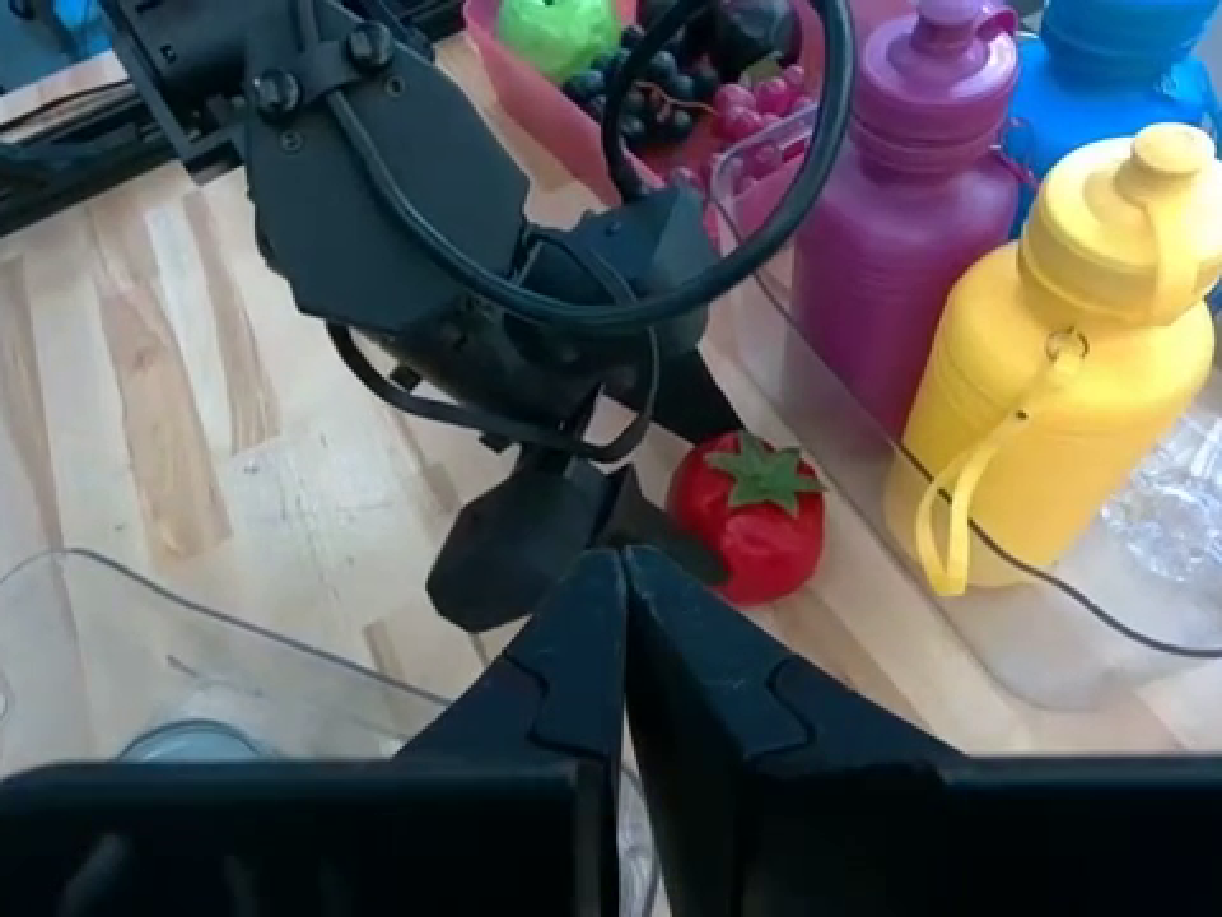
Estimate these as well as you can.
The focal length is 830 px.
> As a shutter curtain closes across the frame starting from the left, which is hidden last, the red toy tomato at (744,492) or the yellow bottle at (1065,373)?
The yellow bottle.
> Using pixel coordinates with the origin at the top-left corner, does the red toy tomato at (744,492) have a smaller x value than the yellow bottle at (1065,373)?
Yes.
